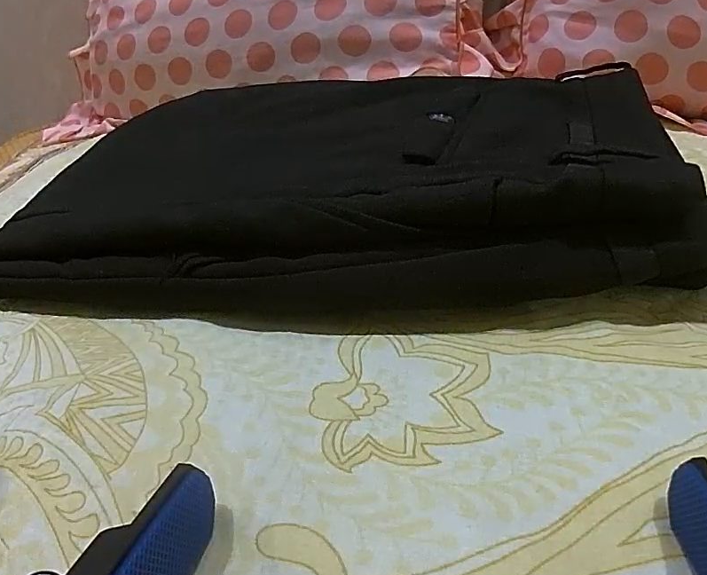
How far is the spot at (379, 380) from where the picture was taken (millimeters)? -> It's about 149 millimeters away.
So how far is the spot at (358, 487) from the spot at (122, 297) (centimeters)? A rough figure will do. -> It comes to 12 centimeters.
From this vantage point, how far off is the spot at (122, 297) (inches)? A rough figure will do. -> Looks like 8 inches.
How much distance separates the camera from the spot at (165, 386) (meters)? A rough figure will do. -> Somewhere near 0.16 meters.
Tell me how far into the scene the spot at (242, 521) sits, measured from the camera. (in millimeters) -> Roughly 112 millimeters.
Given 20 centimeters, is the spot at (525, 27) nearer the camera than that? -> No
